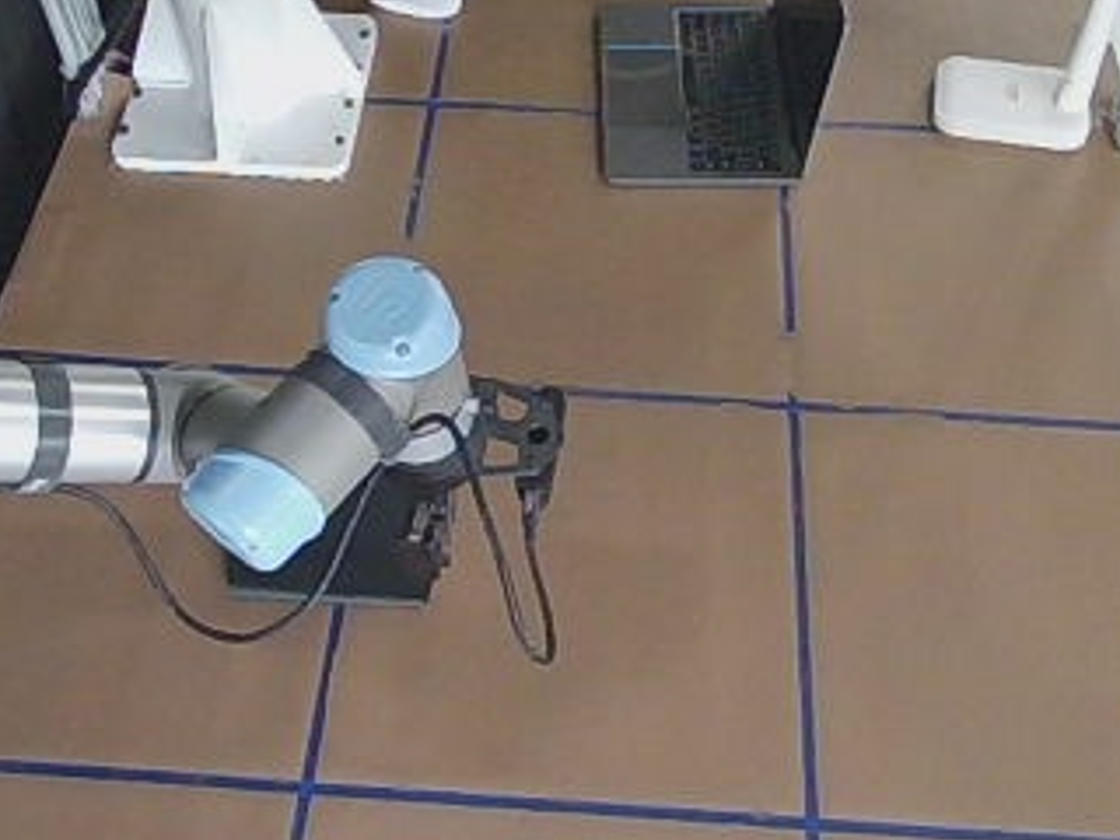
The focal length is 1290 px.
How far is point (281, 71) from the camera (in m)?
1.414
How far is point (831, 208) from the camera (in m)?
1.391
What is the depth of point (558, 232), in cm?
136.4
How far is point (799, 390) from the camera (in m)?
1.253
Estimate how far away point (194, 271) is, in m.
1.339
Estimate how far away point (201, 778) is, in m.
1.029
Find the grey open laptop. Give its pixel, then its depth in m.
(712, 96), 1.474 m
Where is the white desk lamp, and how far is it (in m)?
(992, 99), 1.454 m
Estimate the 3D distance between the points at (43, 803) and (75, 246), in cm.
59.7
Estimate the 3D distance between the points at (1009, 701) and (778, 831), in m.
0.228
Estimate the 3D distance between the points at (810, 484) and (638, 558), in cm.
17.7
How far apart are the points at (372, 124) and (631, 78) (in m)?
0.304
